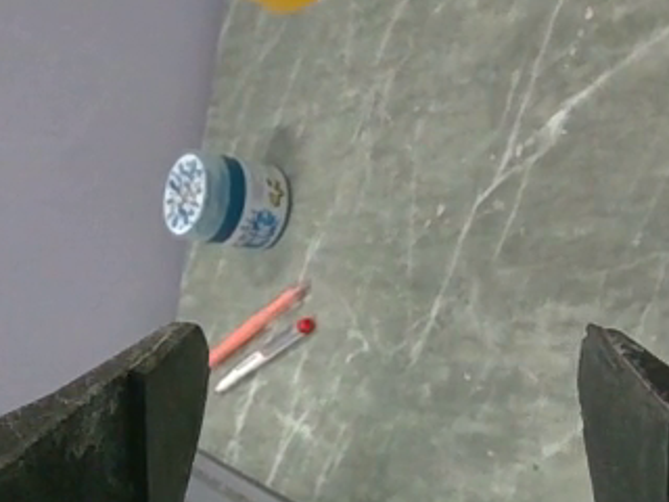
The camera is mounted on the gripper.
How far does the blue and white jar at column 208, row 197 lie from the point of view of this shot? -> That's 62.6cm.
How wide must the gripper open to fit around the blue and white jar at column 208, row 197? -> 6.1cm, roughly.
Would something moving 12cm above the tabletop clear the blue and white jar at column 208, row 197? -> Yep
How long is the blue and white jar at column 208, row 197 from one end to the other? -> 8.8cm.
